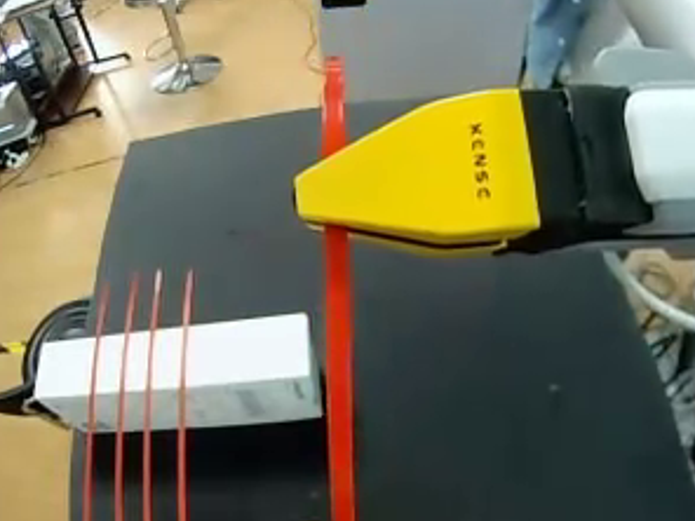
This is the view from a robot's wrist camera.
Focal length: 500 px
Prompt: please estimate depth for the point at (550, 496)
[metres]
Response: 0.426 m

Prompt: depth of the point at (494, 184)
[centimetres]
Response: 10.2 cm

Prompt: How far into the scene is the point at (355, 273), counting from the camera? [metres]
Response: 0.604 m

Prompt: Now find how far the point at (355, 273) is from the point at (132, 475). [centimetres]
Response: 34.8 cm

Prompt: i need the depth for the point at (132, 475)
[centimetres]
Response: 45.0 cm

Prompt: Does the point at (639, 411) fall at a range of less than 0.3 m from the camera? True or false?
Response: false

